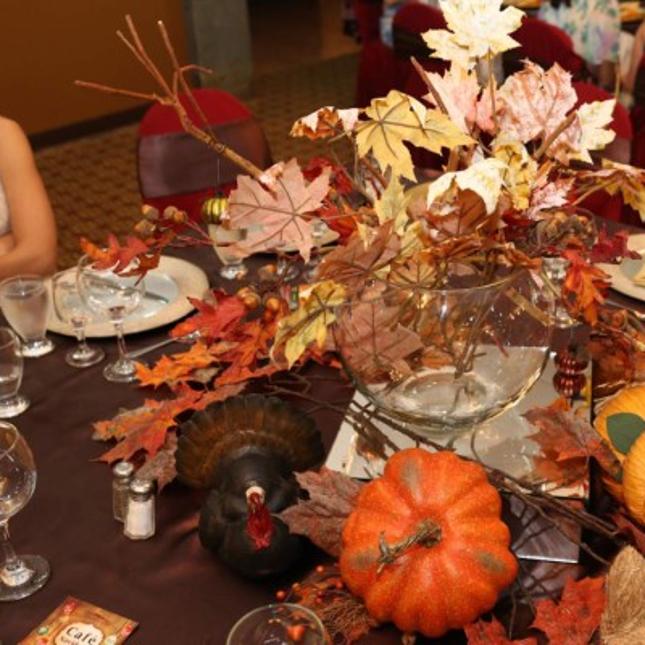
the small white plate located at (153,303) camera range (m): 2.43
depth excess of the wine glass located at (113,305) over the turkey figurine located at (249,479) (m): 0.36
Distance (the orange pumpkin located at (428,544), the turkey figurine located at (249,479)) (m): 0.28
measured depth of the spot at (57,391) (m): 2.22
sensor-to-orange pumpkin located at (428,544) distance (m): 1.76
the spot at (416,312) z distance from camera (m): 1.88
